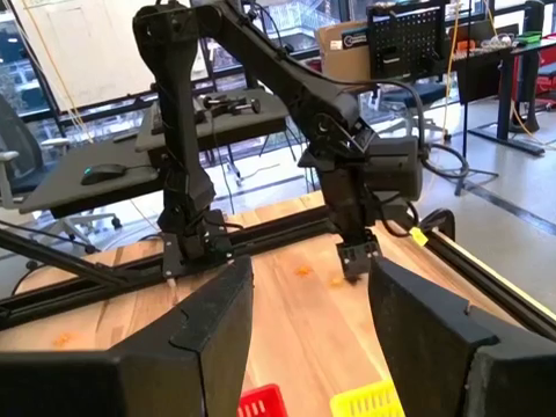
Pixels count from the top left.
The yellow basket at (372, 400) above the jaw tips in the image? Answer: no
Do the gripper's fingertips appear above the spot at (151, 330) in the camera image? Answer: yes
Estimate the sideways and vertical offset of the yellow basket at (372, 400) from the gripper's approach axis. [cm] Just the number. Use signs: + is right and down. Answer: +7.4, +23.3
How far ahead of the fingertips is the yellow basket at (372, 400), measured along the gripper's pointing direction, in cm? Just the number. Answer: 16.6
